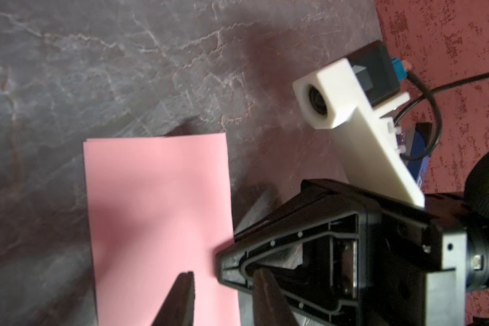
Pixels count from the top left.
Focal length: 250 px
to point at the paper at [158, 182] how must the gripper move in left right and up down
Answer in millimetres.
left: 34 / up: 12

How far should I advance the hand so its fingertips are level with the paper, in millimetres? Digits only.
43

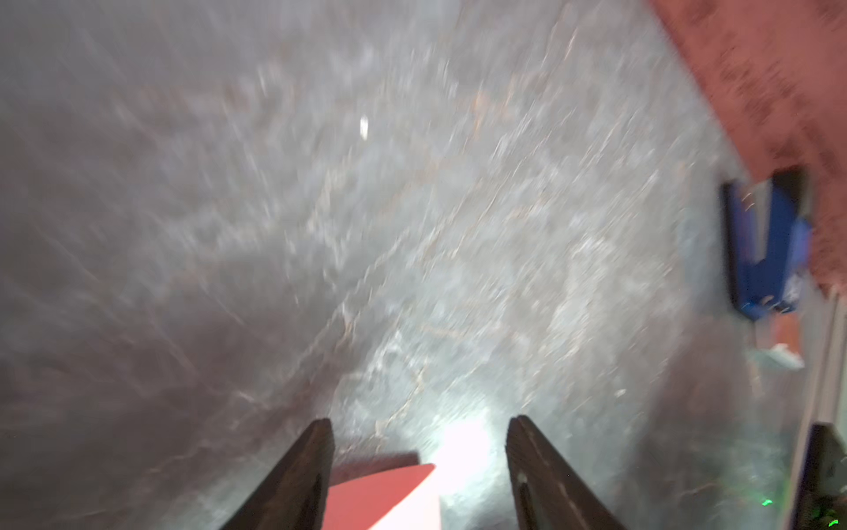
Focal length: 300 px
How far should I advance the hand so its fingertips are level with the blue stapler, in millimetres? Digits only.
186

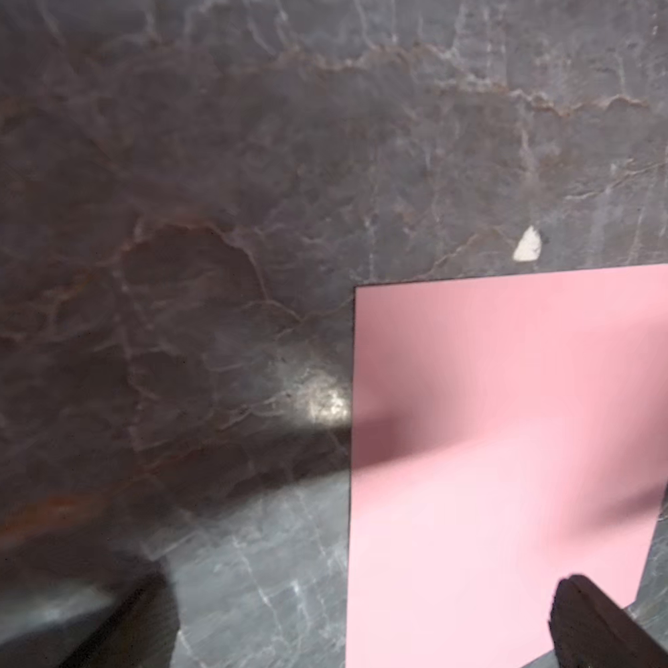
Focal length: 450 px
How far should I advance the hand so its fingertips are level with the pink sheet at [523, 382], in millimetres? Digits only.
47

